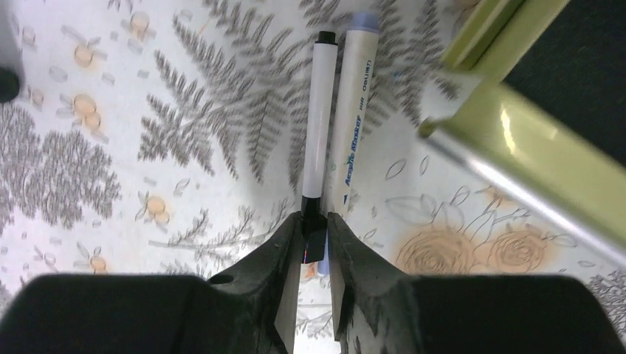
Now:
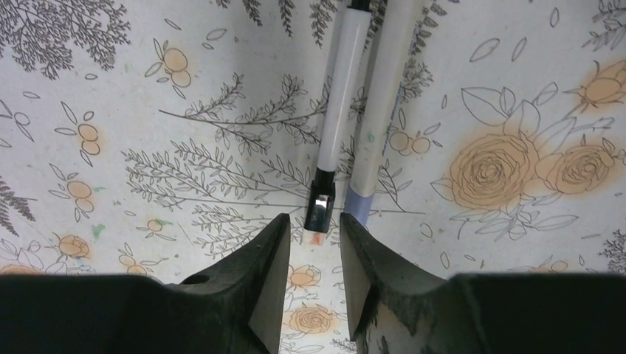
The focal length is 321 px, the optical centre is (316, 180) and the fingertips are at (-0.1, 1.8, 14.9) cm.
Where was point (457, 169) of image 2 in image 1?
[402, 264]
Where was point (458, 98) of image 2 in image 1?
[386, 207]
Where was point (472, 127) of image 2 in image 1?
[404, 229]
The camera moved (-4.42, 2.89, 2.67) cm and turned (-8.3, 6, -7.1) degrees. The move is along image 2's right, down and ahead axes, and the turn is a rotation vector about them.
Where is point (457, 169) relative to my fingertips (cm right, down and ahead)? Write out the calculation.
Same point in image 1: (402, 264)
Lens distortion: small
With the camera's turn undone = (402, 264) rotated by (8.3, -6, 7.1) degrees = (357, 222)
Shift in x = 357 - 457 = -100 px
Pixels from centre = 357 - 316 = 41 px
Depth = (focal length * move right - pixels from centre * move ahead) / shift = (321 * (-4.42) - 41 * 2.67) / (-100) = (-1418.82 - 109.47) / (-100) = -1528.29 / (-100) = 15.3 cm
Right of the camera = (x - centre x) * depth / focal length = (457 - 316) * 15.3 / 321 = 6.7 cm
Down from the camera = (y - centre y) * depth / focal length = (169 - 180) * 15.3 / 321 = -0.5 cm
Offset = (right, down, depth) - fingertips = (6.7, -0.5, 15.3) - (-0.1, 1.8, 14.9) = (6.8, -2.3, 0.4) cm
Would the fingertips close on that exact spot? no
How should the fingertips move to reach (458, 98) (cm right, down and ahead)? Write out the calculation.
Same point in image 1: (386, 207)
Lens distortion: small
With the camera's turn undone = (386, 207) rotated by (8.3, -6, 7.1) degrees = (350, 167)
Shift in x = 350 - 458 = -108 px
Pixels from centre = 350 - 316 = 34 px
Depth = (focal length * move right - pixels from centre * move ahead) / shift = (321 * (-4.42) - 34 * 2.67) / (-108) = (-1418.82 - 90.78) / (-108) = -1509.6 / (-108) = 14.0 cm
Right of the camera = (x - centre x) * depth / focal length = (458 - 316) * 14.0 / 321 = 6.2 cm
Down from the camera = (y - centre y) * depth / focal length = (98 - 180) * 14.0 / 321 = -3.6 cm
Offset = (right, down, depth) - fingertips = (6.2, -3.6, 14.0) - (-0.1, 1.8, 14.9) = (6.3, -5.4, -0.9) cm
Would the fingertips close on that exact spot? no
